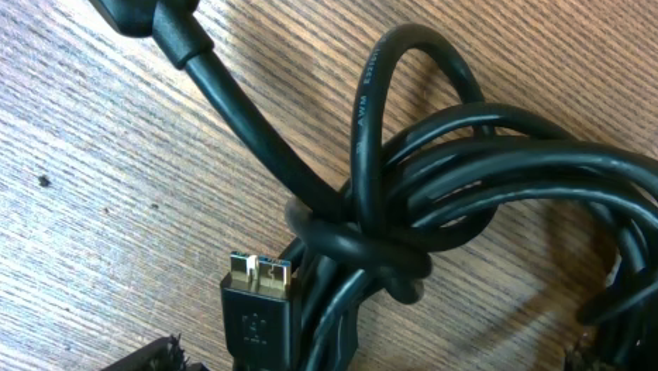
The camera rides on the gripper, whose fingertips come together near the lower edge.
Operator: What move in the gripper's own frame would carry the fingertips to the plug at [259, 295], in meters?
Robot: left by 0.022, then up by 0.019, then back by 0.000
